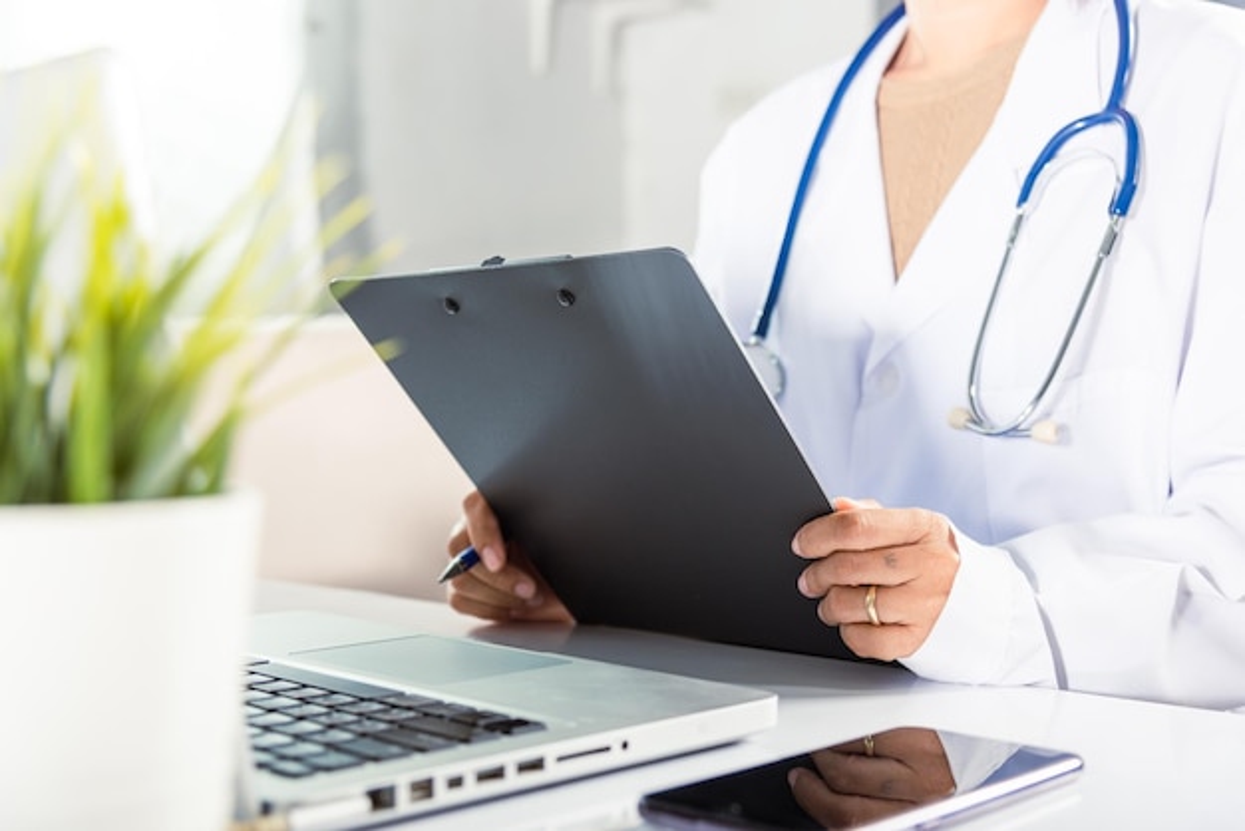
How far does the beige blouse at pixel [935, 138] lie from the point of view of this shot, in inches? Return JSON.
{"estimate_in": 68.5}
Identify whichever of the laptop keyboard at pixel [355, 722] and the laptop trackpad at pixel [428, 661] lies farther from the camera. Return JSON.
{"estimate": "laptop trackpad"}
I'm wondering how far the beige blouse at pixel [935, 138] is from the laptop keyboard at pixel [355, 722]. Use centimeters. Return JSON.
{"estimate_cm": 82.3}
